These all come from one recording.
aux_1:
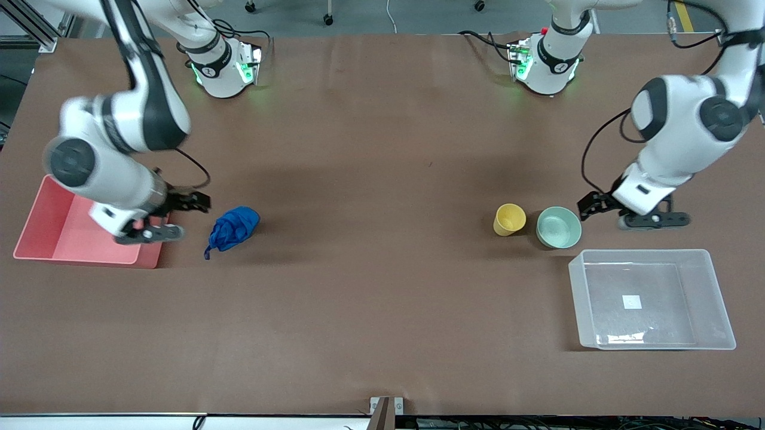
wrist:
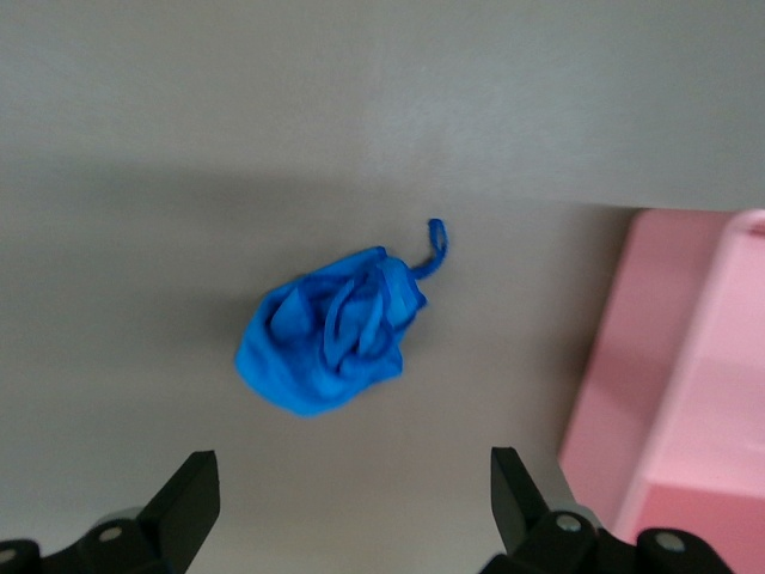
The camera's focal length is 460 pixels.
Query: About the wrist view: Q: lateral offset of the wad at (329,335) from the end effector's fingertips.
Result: 0.9 inches to the left
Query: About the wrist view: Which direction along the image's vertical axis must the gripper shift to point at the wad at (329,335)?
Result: Up
